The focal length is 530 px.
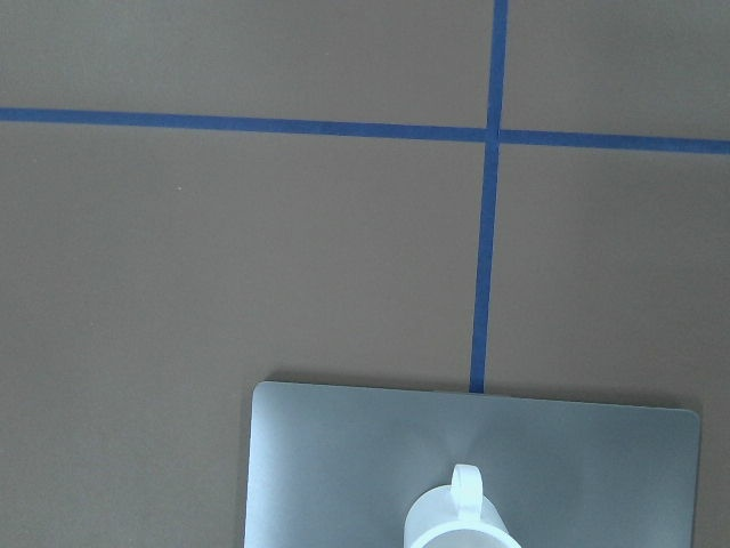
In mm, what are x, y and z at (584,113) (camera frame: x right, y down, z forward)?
(153, -113, 369)

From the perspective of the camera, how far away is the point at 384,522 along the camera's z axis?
370mm

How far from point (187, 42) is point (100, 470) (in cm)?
32.1

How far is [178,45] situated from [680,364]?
42.3 cm

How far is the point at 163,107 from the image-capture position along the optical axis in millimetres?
386

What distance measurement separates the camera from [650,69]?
1.200 feet

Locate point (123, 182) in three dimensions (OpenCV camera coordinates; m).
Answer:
(-0.177, -0.069, 0.388)

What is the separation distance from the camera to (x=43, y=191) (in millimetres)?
392

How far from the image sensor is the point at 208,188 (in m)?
0.39

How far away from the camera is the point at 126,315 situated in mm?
390

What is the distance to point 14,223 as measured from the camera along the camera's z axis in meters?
0.39

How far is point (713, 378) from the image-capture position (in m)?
0.37

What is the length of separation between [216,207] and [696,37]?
357 mm

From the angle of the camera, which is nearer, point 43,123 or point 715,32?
point 715,32

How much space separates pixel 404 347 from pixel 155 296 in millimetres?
185

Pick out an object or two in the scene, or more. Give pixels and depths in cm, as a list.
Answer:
- laptop [332, 468]: 37.1 cm
